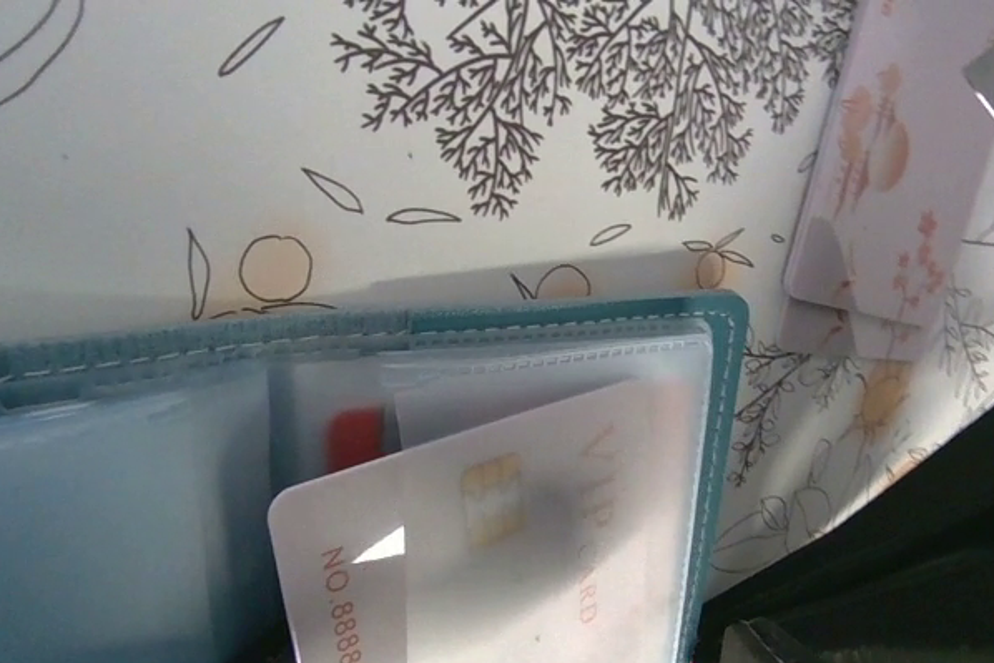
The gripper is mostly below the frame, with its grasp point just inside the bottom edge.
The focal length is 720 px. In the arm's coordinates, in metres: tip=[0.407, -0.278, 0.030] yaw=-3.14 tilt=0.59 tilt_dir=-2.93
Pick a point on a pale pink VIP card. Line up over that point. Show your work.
Pale pink VIP card: at (908, 137)
Where the gripper would land: (515, 642)
Offset right in the image ≈ 0.097 m
Offset up in the image ≈ 0.066 m
Image right, in the arm's axes = (cos(yaw), sin(yaw)) = (cos(-3.14), sin(-3.14)) = (-1.000, -0.002)
Image up, in the arm's axes = (-sin(yaw), cos(yaw)) = (0.002, -1.000)
Move = offset right · image right + offset up · image up = 0.097 · (-1.000, -0.002) + 0.066 · (0.002, -1.000) = (-0.097, -0.066) m
New position = tip + move = (0.407, -0.278) + (-0.097, -0.066) = (0.310, -0.344) m
Distance to move = √((-0.097)² + (-0.066)²) = 0.117 m
Already lined up (within 0.02 m)? 0.117 ≥ 0.02, so no
